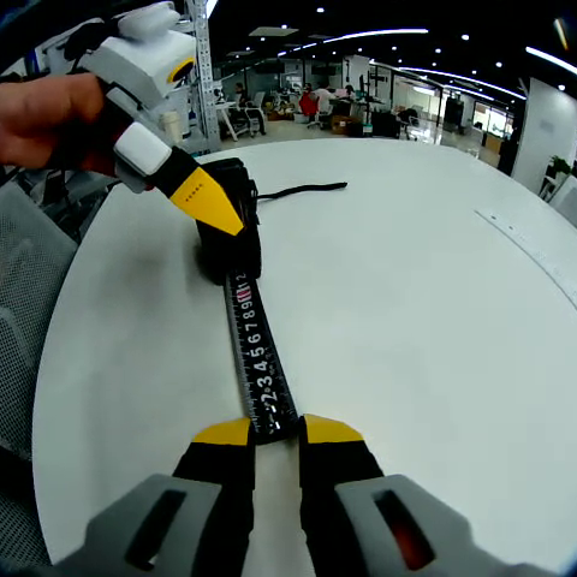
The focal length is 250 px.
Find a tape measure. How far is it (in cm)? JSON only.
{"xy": [269, 403], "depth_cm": 11.4}
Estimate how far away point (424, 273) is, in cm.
20.0
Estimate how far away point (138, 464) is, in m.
0.104
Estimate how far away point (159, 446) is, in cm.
11.3
